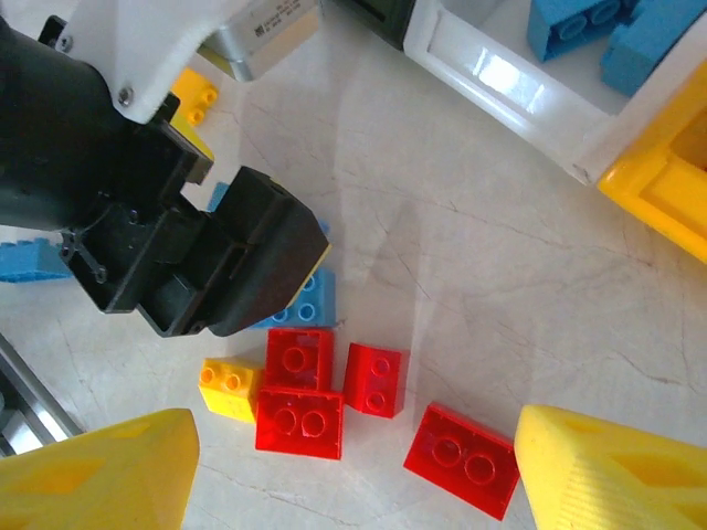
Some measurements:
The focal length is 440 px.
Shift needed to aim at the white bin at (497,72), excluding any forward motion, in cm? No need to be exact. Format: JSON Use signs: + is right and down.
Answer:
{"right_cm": 7, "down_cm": -6}
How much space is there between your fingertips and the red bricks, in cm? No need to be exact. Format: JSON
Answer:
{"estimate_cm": 14}
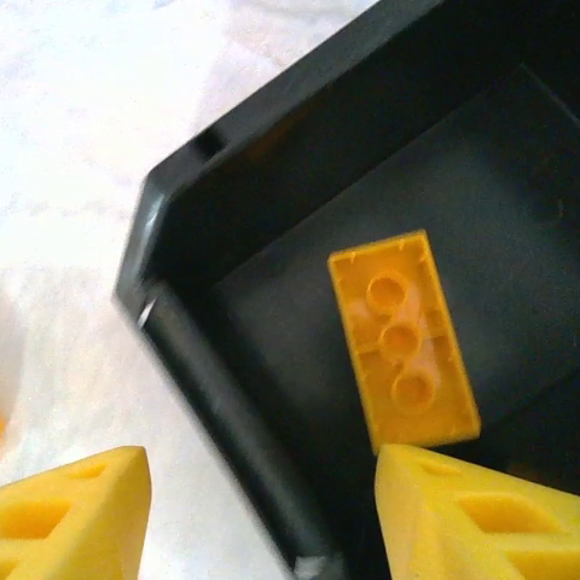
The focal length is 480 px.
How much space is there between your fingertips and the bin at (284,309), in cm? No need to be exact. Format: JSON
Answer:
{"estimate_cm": 9}
